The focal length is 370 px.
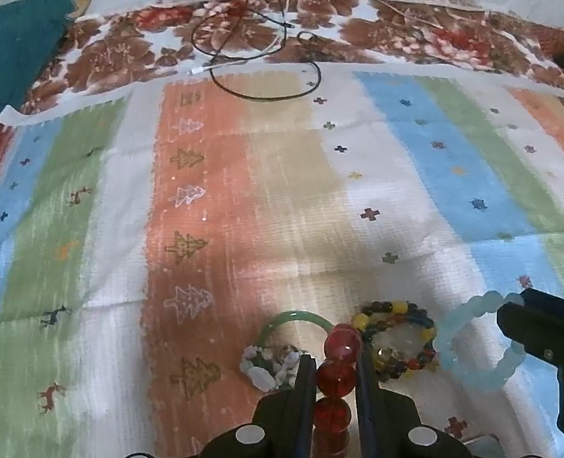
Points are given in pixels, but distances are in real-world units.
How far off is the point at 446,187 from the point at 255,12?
0.607m

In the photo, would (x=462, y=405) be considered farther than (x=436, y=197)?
No

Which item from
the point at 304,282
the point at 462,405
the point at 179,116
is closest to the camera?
the point at 462,405

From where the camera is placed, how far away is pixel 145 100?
53.6cm

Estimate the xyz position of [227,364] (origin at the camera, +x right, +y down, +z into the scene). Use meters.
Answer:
(-0.045, 0.105, 0.272)

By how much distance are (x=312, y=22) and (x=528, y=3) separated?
0.731 meters

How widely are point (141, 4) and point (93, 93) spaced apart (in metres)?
0.365

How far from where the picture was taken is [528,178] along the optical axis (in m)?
0.439

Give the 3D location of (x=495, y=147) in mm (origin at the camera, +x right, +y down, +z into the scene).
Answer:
(319, -135, 482)

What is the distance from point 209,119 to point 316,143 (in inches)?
6.15

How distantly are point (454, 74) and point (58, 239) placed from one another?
0.736m

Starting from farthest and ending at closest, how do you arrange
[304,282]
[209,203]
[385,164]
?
1. [385,164]
2. [209,203]
3. [304,282]

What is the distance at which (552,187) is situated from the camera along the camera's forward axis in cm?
43.2

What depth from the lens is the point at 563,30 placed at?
0.778 meters

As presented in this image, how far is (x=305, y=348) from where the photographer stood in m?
0.283

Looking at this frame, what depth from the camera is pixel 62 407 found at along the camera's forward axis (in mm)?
241

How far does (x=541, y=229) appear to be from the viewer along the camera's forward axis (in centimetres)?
37.1

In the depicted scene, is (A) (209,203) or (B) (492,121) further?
(B) (492,121)

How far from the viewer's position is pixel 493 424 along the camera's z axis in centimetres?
22.8

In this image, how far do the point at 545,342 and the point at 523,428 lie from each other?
7.10 inches

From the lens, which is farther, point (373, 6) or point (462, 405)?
point (373, 6)

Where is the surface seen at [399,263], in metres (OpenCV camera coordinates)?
(0.112, 0.032, 0.337)

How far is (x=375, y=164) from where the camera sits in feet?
1.421
